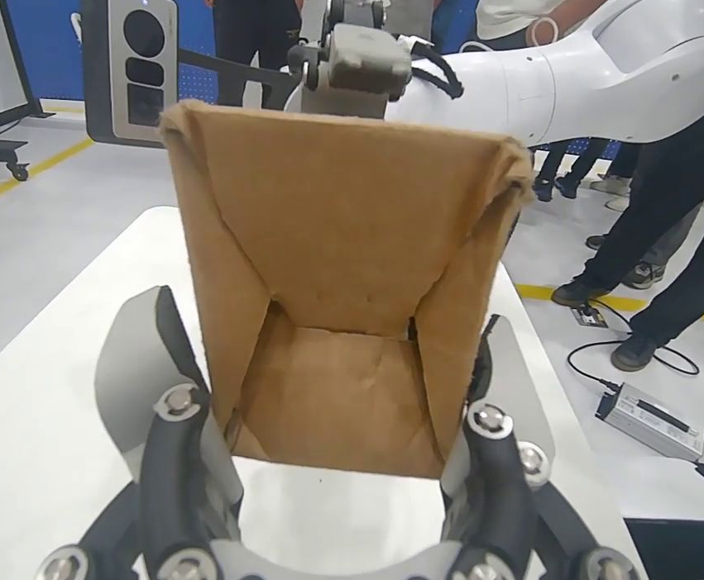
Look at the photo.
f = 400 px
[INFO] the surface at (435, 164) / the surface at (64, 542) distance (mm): 337
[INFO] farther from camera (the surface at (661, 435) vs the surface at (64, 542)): surface at (661, 435)
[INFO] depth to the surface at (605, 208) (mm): 2520
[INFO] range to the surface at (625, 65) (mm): 330
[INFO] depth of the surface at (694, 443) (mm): 1049
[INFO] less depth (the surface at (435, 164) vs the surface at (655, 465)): surface at (435, 164)
